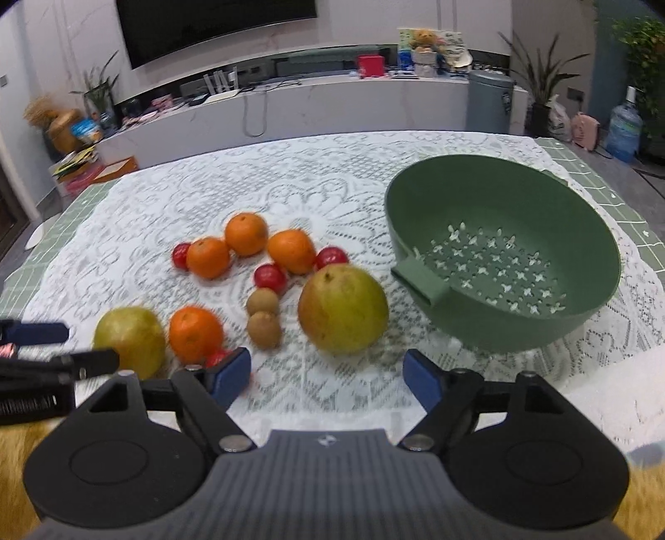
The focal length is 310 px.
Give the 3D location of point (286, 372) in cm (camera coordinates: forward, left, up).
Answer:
(22.6, 3.1, -7.0)

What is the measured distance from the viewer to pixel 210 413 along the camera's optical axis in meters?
0.067

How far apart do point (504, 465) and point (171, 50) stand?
217.6 cm

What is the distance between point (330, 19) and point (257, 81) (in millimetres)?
597

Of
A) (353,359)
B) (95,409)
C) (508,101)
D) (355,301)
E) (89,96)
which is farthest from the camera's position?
(89,96)

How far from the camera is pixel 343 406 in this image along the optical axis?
203 millimetres

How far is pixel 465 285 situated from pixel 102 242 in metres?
0.502

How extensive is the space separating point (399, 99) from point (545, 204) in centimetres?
153.2

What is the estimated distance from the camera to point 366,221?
0.343 meters

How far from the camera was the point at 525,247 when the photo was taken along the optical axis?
276 millimetres

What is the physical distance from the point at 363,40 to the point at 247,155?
4.978ft

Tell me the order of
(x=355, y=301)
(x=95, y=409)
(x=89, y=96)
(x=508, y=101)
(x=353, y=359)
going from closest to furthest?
(x=95, y=409) < (x=355, y=301) < (x=353, y=359) < (x=508, y=101) < (x=89, y=96)

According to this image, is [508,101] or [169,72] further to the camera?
[169,72]

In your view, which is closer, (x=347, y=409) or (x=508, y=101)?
(x=347, y=409)

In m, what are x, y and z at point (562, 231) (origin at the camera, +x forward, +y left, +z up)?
(0.232, -0.224, 0.046)

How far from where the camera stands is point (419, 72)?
1.448 metres

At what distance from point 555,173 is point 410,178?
355 millimetres

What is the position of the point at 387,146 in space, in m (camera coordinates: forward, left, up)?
(0.486, -0.101, 0.224)

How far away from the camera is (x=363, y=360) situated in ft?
0.743

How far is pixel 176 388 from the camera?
0.079 meters

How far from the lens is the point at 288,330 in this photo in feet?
0.828

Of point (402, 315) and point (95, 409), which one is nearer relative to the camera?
point (95, 409)

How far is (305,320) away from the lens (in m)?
0.204
